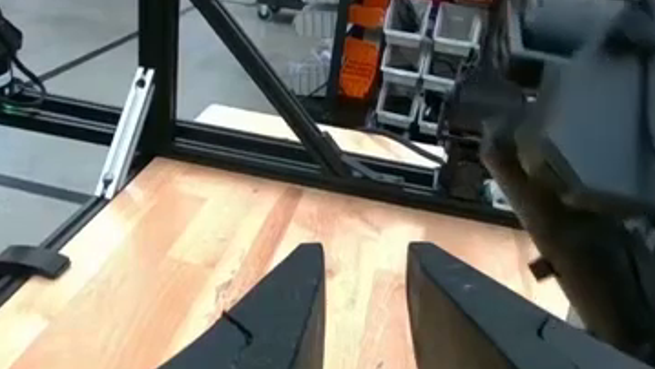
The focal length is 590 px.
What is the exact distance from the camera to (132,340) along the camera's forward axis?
441 millimetres

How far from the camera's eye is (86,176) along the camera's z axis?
7.554ft

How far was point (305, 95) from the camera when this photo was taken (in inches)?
110.92

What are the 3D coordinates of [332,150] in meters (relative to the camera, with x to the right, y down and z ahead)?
(0.005, -0.039, 0.672)

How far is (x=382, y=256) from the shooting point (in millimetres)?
582

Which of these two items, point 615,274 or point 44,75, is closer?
point 615,274

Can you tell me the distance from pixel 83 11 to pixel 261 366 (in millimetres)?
4443

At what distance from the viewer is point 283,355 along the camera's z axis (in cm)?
6.5

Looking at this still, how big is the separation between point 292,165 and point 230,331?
621 mm

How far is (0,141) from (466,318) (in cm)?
278.2

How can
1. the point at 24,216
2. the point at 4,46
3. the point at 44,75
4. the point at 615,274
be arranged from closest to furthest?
the point at 615,274 → the point at 4,46 → the point at 24,216 → the point at 44,75

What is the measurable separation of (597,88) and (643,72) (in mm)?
18

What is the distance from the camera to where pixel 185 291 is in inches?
19.54

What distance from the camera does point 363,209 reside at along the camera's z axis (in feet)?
2.150

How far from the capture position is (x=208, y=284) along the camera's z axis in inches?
20.10

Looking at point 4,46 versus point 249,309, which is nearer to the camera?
point 249,309

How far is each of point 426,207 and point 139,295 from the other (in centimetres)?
32.9

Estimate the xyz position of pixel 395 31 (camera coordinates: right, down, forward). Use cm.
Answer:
(25.7, -58.8, 227.1)

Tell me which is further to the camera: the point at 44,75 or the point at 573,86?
the point at 44,75

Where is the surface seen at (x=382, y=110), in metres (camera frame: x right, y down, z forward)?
(0.221, -0.304, 2.426)

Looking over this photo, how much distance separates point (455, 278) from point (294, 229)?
51.9 centimetres

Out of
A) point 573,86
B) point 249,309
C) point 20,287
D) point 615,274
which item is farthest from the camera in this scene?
point 20,287

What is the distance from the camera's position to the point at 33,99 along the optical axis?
29.31 inches
